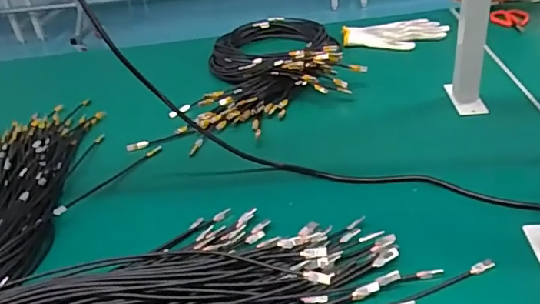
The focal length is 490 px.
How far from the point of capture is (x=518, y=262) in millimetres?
460

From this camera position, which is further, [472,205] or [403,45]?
[403,45]

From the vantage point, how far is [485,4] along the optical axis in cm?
65.6

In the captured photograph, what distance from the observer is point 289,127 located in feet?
2.45

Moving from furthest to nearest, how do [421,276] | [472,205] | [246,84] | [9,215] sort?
1. [246,84]
2. [9,215]
3. [472,205]
4. [421,276]

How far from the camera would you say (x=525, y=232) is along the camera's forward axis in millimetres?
494

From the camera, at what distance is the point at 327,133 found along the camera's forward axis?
0.72 m

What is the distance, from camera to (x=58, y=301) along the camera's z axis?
1.506 feet

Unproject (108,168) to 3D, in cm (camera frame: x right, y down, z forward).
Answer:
(-23.3, 2.3, 71.0)

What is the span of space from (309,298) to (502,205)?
242 mm

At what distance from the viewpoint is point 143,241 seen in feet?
1.85

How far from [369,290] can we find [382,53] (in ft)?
1.65

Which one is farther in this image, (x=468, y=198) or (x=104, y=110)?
(x=104, y=110)

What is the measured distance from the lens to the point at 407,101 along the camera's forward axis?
2.480 feet

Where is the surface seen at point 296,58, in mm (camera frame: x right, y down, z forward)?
(44, -151, 802)

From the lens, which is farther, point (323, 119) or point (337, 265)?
point (323, 119)

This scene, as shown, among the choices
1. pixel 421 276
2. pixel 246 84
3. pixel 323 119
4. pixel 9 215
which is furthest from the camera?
pixel 246 84

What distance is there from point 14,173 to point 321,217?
17.69 inches

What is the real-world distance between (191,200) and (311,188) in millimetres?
149

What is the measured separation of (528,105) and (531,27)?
13.26 inches

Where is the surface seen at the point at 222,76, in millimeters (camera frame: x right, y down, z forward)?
(-90, -143, 934)

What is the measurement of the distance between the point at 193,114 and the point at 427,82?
37.4 cm

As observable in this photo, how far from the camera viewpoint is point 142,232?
22.54 inches
